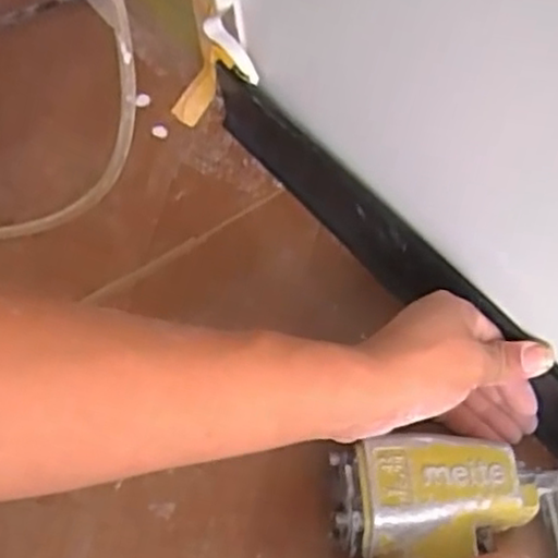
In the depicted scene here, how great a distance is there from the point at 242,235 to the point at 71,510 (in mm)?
232

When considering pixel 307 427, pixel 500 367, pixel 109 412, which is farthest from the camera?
pixel 500 367

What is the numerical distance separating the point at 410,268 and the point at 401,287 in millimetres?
17

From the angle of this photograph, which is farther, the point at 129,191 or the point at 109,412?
the point at 129,191

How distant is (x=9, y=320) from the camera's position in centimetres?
30.6

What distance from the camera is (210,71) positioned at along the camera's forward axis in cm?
62.3

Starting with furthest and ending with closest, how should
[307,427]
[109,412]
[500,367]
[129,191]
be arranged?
1. [129,191]
2. [500,367]
3. [307,427]
4. [109,412]

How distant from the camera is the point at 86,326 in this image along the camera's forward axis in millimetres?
322

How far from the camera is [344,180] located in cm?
53.4

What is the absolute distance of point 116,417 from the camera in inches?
12.47

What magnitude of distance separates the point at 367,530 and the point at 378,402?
0.070m

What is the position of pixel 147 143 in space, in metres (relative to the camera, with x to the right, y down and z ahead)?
(-0.105, -0.108, 0.647)

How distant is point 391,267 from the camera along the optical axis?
1.717 feet

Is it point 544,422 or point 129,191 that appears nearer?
point 544,422

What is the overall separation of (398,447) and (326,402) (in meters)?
0.060

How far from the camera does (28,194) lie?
0.624m

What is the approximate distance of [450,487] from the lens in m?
0.392

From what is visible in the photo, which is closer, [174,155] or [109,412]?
[109,412]

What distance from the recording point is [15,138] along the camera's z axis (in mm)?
653

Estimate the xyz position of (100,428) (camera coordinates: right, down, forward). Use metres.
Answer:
(-0.073, 0.063, 0.314)

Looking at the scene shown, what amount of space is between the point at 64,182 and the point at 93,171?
0.023 meters

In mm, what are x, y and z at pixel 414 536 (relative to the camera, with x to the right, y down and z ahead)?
(72, 138, 383)

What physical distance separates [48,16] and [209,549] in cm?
50.6
